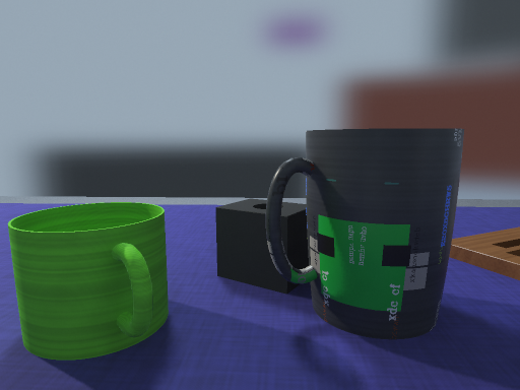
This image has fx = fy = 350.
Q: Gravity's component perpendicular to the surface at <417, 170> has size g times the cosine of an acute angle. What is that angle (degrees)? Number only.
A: 89
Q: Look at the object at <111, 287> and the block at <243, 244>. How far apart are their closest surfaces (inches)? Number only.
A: 2.4
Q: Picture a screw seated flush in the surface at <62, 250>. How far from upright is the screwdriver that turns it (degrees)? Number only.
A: 90
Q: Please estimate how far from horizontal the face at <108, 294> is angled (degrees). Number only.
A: 90
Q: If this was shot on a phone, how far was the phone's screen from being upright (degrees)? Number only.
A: 9
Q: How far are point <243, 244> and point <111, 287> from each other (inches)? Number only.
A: 4.8
